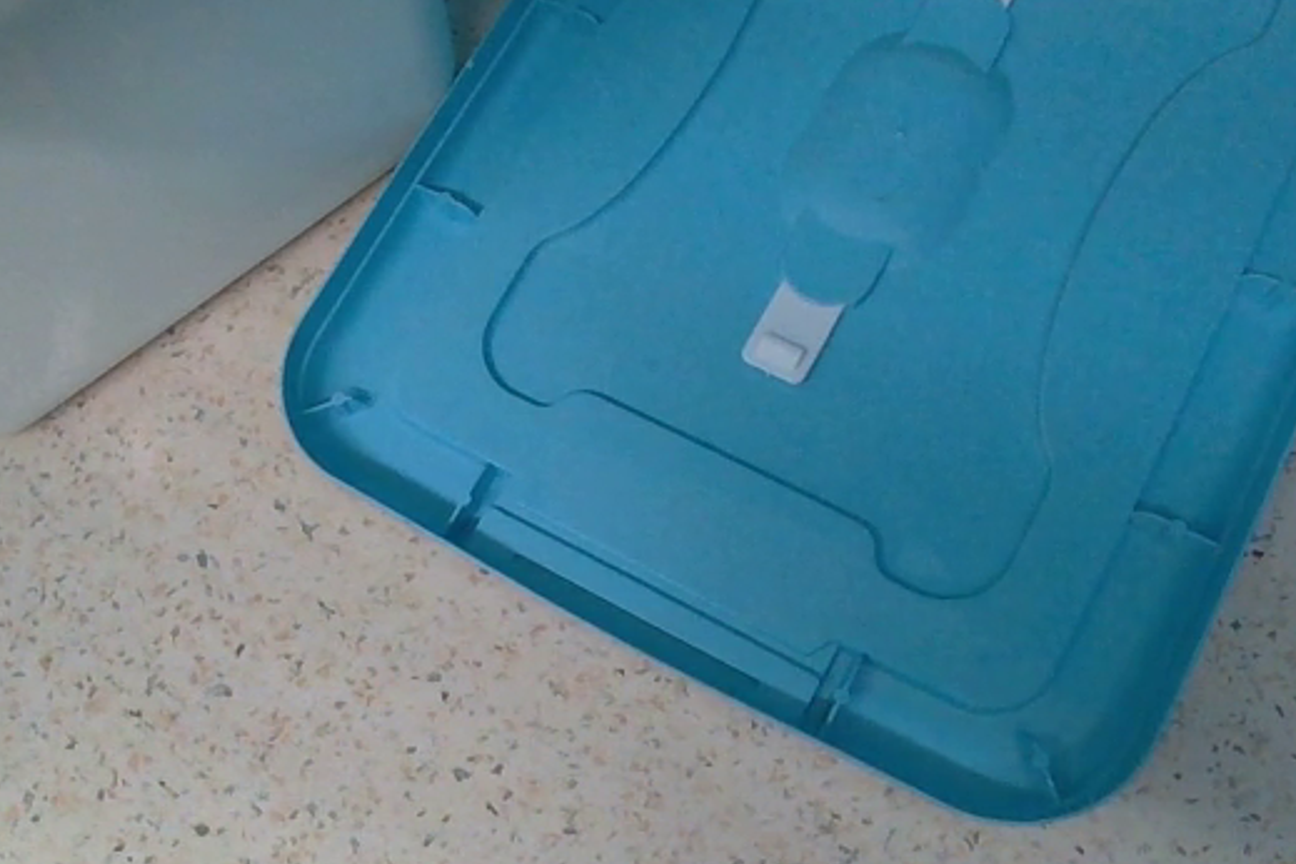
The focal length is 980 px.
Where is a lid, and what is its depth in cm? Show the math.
Position in the image: (870, 323)
Edges: (488, 36), (1293, 438)
Size in the image = sqrt((1293 - 488)^2 + (438 - 36)^2) = 900 px
Physical size ≈ 25.2 cm
Depth = focal length * physical size / size in the image = 980 * 25.2 / 900 = 27.4 cm
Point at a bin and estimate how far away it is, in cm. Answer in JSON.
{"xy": [73, 173], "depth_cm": 20.8}
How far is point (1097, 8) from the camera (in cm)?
28.7
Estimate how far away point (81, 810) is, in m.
0.261
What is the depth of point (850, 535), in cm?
25.4
